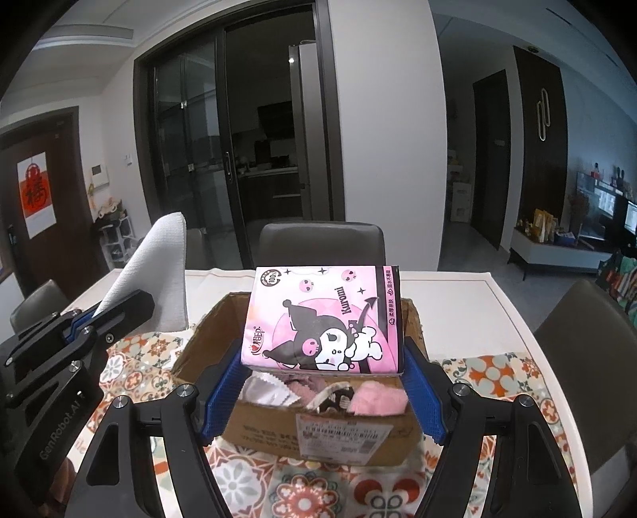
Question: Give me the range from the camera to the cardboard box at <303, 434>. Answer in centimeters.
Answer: It's roughly 18.0 centimeters from the lens.

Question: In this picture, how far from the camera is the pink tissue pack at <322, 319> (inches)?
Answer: It's 3.9 inches away.

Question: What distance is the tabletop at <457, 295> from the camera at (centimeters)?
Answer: The tabletop at <457, 295> sits about 50.1 centimeters away.

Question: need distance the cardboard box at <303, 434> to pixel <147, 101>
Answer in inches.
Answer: I'd say 88.9 inches.

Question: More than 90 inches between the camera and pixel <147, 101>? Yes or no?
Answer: No.

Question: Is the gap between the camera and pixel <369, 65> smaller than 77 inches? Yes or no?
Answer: Yes.

